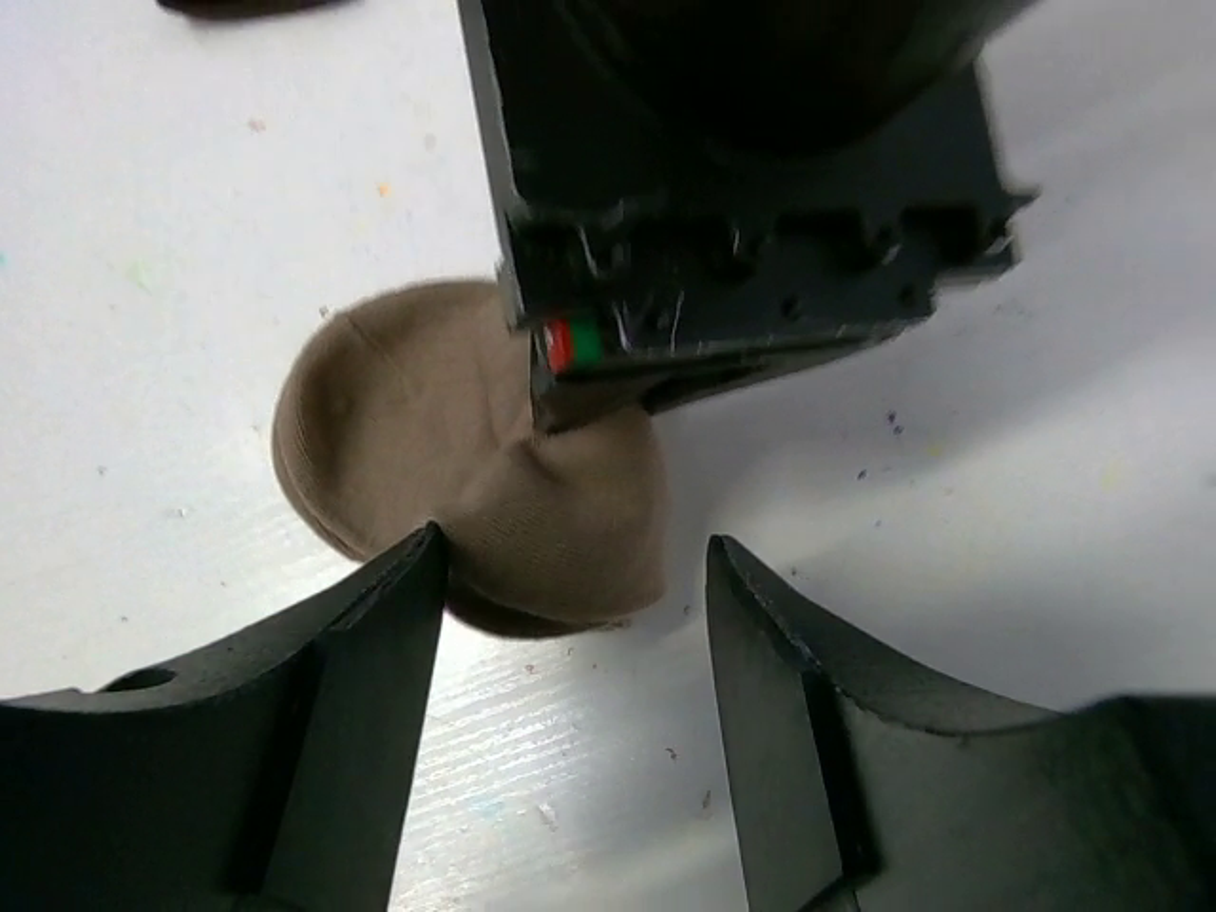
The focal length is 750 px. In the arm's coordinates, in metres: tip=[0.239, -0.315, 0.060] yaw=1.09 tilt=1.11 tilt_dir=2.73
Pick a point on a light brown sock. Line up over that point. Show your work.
Light brown sock: pixel (403, 418)
Going straight down, the gripper lands at: (581, 552)
Offset right in the image ≈ -0.056 m
Offset up in the image ≈ 0.040 m
Image right, in the arm's axes = (cos(yaw), sin(yaw)) = (cos(1.09), sin(1.09)) = (0.462, 0.887)
Image up, in the arm's axes = (-sin(yaw), cos(yaw)) = (-0.887, 0.462)
Move = offset right · image right + offset up · image up = -0.056 · (0.462, 0.887) + 0.040 · (-0.887, 0.462) = (-0.061, -0.031) m
Target = tip + move = (0.239, -0.315) + (-0.061, -0.031) = (0.178, -0.346) m
Length of the move = √((-0.061)² + (-0.031)²) = 0.068 m
Lined up already (within 0.02 m)? 0.068 ≥ 0.02, so no
